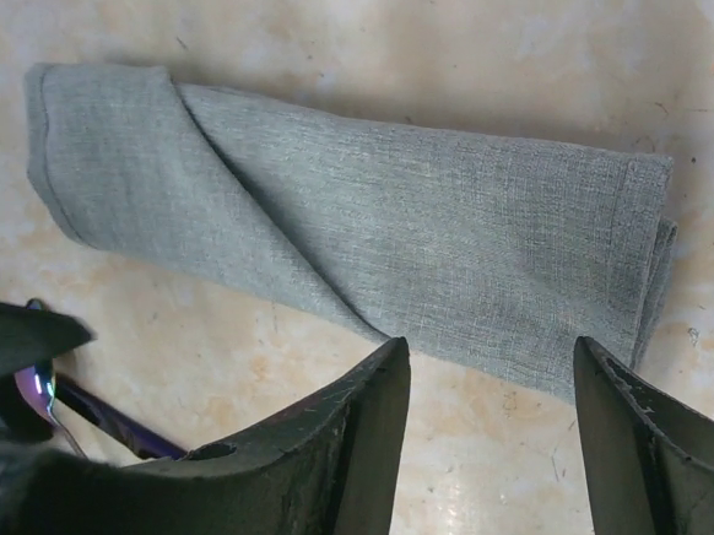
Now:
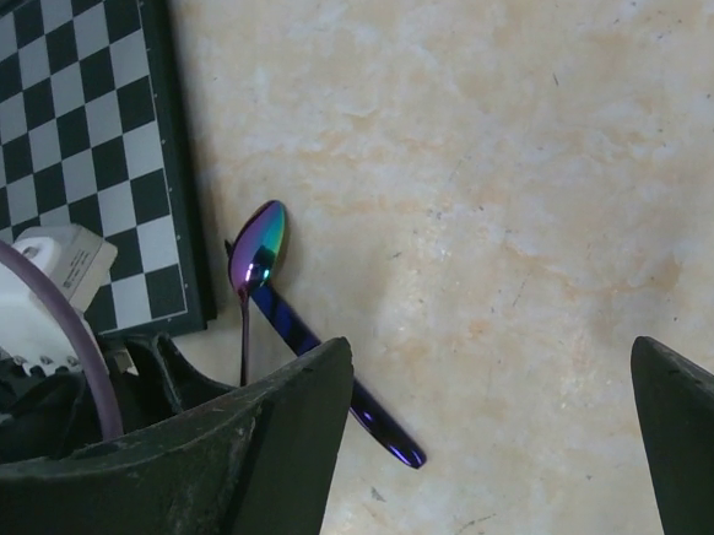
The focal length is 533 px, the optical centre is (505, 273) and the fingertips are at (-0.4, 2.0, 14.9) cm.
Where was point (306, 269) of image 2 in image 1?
[96, 361]
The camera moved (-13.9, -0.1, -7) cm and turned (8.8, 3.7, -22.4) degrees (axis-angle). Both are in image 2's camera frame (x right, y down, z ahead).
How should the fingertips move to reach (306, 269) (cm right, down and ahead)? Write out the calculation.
Match in image 1: (96, 361)
Lens distortion: small
With the camera's turn undone = (96, 361) rotated by (-8.8, -3.7, 22.4) degrees = (13, 269)
Disparity in x = 13 − 306 = -293 px
Pixels from centre = 13 − 505 = -492 px
Depth = (focal length × move right − pixels from centre × move ahead) ÷ disparity = (533 × (-13.9) − (-492) × (-7)) ÷ (-293) = (-7408.7 − 3444) ÷ (-293) = -10852.7 ÷ (-293) = 37.0 cm
Right of the camera = (x − centre x) × depth ÷ focal length = (306 − 505) × 37.0 ÷ 533 = -13.8 cm
Down from the camera = (y − centre y) × depth ÷ focal length = (269 − 273) × 37.0 ÷ 533 = -0.3 cm
From the fingertips = (right, down, depth) − fingertips = (-13.8, -0.3, 37.0) − (-0.4, 2.0, 14.9) = (-13.4, -2.3, 22.1) cm
Between the fingers? no
